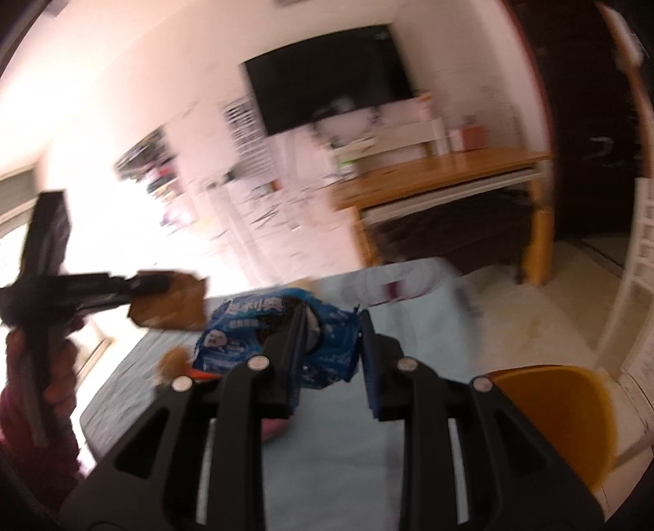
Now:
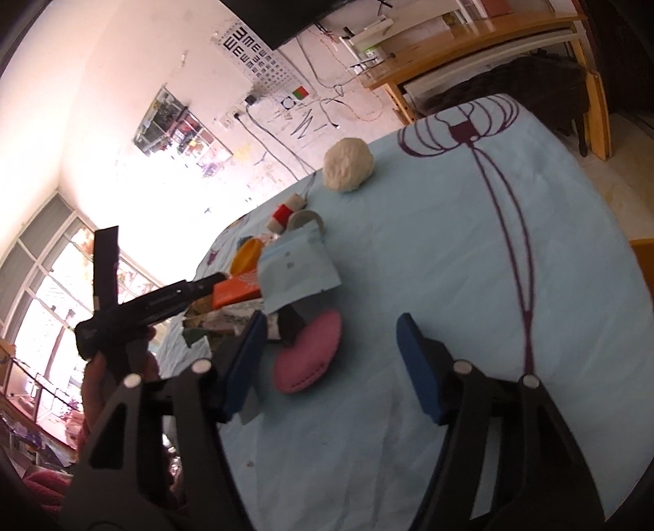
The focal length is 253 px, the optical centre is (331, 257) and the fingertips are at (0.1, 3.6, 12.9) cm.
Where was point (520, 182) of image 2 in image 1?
[422, 338]
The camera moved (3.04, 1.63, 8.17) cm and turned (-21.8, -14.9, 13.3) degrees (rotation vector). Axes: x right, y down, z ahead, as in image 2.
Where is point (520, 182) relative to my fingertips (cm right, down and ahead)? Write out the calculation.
Same point in image 1: (422, 338)
Lens distortion: too large to triangulate
Depth by eye ≈ 12.3 cm
Right of the camera ≈ 12.2 cm
Down from the camera ≈ -4.8 cm
From the fingertips = (right, down, depth) - fingertips = (12.2, -4.8, 12.3) - (0.1, 3.6, 12.9) = (12.1, -8.4, -0.6) cm
Would closing now pinch that exact spot? no
